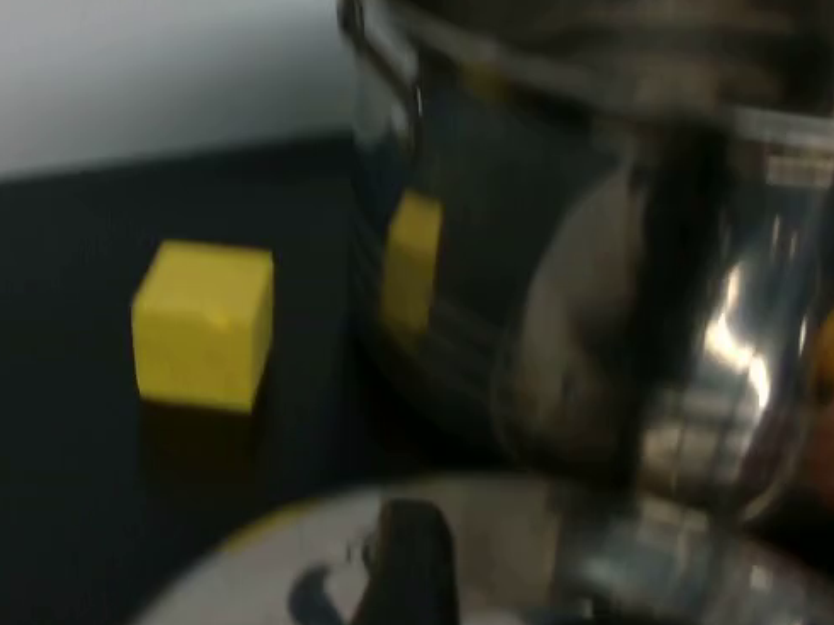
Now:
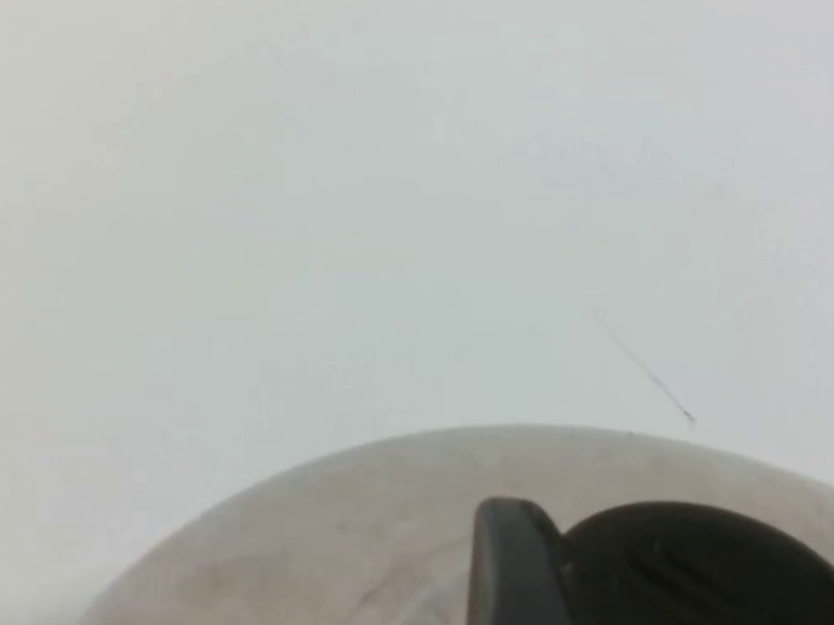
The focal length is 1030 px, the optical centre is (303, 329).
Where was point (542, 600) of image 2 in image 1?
on the gripper
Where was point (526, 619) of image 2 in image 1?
on the gripper
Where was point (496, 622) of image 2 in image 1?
on the gripper
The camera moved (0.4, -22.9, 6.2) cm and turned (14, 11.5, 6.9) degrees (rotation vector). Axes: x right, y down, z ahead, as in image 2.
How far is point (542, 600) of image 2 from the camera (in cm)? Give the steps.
Match in image 1: it moves with the camera, so can't triangulate
Depth by eye ≈ 8.8 cm
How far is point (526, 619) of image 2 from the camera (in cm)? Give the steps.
Match in image 1: it moves with the camera, so can't triangulate
Depth by eye ≈ 8.5 cm
